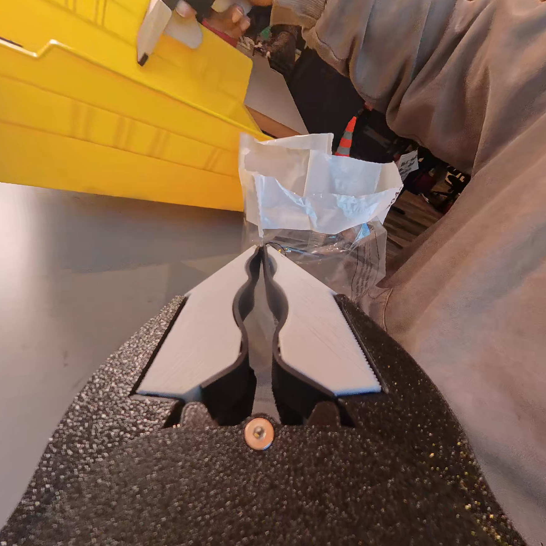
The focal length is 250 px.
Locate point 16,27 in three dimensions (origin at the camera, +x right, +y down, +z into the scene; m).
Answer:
(-0.231, -0.220, 0.220)

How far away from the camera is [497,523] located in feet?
0.15

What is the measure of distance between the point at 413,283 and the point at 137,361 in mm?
311

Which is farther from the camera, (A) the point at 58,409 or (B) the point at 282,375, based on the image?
(A) the point at 58,409

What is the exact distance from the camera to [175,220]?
301 mm

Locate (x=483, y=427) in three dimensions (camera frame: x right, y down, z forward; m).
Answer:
(0.165, 0.121, 0.202)

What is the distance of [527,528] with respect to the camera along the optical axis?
17.2cm

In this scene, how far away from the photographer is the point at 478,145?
32.3 cm

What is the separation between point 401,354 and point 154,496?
68mm

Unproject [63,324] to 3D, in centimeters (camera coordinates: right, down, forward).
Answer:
(-14.9, 3.7, 17.5)

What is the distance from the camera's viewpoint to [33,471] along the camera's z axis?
124 millimetres

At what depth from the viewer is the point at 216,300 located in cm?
9.3

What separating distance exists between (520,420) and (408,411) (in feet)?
0.68

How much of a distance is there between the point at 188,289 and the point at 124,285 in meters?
0.05

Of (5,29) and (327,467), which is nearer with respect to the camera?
(327,467)

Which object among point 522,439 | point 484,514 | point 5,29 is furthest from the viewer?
point 5,29

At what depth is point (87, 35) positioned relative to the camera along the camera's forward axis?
24.8 cm

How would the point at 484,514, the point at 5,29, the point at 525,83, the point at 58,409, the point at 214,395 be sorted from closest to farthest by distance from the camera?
the point at 484,514 → the point at 214,395 → the point at 58,409 → the point at 5,29 → the point at 525,83

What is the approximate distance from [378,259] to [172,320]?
13.1 cm

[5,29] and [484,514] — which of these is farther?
[5,29]

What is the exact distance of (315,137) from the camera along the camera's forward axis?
0.14 meters

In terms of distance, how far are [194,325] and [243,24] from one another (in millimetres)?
394

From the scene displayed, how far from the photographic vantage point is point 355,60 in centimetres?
33.0
